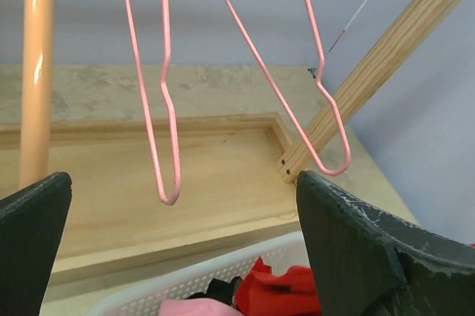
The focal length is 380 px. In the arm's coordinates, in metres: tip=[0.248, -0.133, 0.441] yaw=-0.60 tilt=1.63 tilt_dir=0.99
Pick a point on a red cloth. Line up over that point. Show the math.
Red cloth: at (280, 304)
Going straight down, the gripper lands: below the picture
Error right in the picture ≈ 0.181 m
Error up in the picture ≈ 0.052 m
Picture right, in the arm's axes = (cos(yaw), sin(yaw)) = (cos(-0.60), sin(-0.60)) = (0.825, -0.565)
Picture up, in the arm's axes = (-sin(yaw), cos(yaw)) = (0.565, 0.825)
Move = error right · picture right + error up · picture up = 0.181 · (0.825, -0.565) + 0.052 · (0.565, 0.825) = (0.179, -0.059) m
New position = tip + move = (0.248, -0.133) + (0.179, -0.059) = (0.427, -0.192) m
Distance to move = √(0.179² + (-0.059)²) = 0.188 m
Lined up to begin with (within 0.02 m)? 0.188 ≥ 0.02, so no
